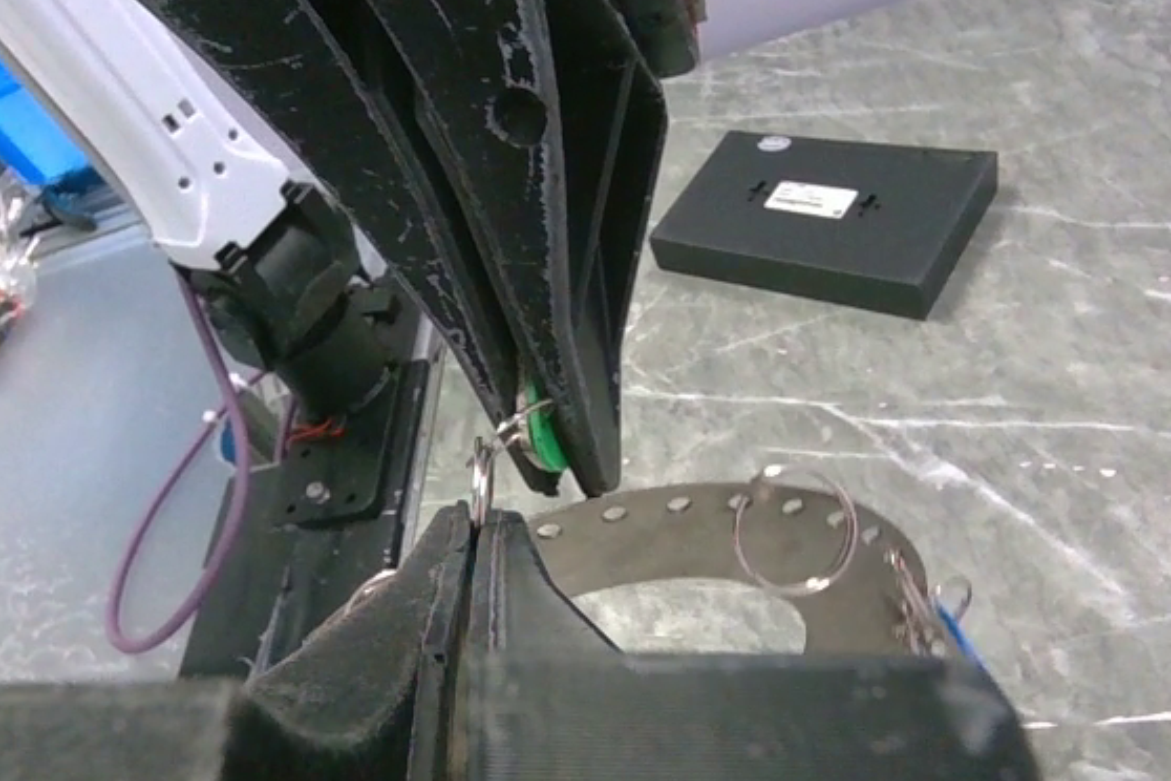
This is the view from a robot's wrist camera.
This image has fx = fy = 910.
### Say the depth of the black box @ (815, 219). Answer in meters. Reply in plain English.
The camera is separated from the black box @ (815, 219) by 0.489 meters.

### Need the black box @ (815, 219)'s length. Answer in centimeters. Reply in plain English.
A ruler laid along the black box @ (815, 219) would read about 16.3 centimeters.

